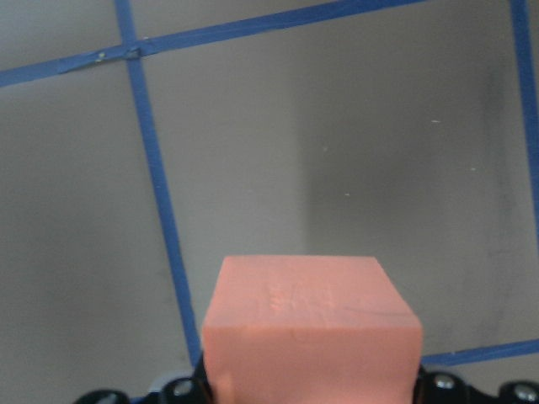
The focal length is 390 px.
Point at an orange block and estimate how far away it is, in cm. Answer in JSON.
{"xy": [309, 330], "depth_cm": 10.4}
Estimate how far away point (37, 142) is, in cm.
26.1
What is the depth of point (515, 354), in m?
0.263
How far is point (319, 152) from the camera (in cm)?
25.3
